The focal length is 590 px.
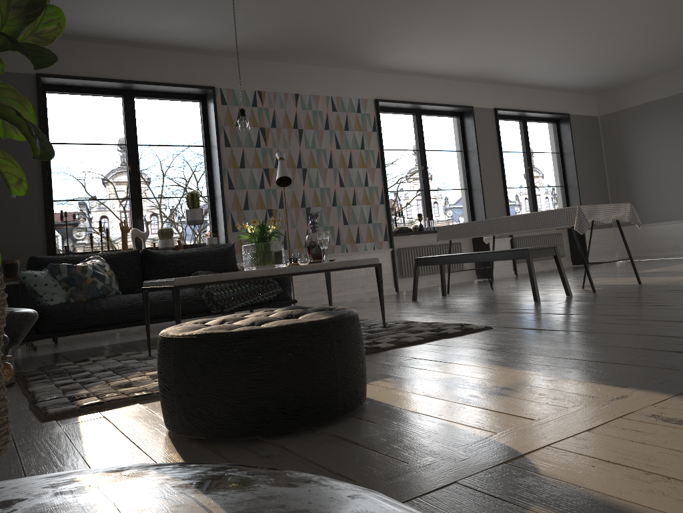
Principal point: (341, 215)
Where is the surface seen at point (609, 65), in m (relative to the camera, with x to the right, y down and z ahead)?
(4.01, -2.25, 8.82)

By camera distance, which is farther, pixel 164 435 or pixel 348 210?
pixel 348 210

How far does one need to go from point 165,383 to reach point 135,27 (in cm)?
482

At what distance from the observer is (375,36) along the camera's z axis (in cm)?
672

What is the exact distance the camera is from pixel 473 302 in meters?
5.51

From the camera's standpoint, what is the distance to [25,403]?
9.05ft

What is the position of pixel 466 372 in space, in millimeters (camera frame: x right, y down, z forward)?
(523, 652, 2467)

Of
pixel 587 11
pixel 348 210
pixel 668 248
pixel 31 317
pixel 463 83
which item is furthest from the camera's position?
pixel 668 248

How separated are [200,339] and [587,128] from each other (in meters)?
10.1

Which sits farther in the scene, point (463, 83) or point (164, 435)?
point (463, 83)

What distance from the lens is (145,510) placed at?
0.22m

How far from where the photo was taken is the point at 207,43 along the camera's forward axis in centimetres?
642

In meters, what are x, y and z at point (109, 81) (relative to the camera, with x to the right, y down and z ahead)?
(-2.41, -1.40, 6.13)

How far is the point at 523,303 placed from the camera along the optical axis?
195 inches

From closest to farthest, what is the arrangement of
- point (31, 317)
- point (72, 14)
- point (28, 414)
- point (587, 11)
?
1. point (28, 414)
2. point (31, 317)
3. point (72, 14)
4. point (587, 11)

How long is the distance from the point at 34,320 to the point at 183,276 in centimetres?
185

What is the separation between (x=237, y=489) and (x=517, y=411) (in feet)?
5.70

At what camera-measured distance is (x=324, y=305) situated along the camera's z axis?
22.9 feet

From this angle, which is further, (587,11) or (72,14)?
(587,11)

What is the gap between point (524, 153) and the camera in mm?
9838

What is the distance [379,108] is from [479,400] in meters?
6.64

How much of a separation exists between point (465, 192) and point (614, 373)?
6981 millimetres

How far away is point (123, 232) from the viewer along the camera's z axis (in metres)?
6.12
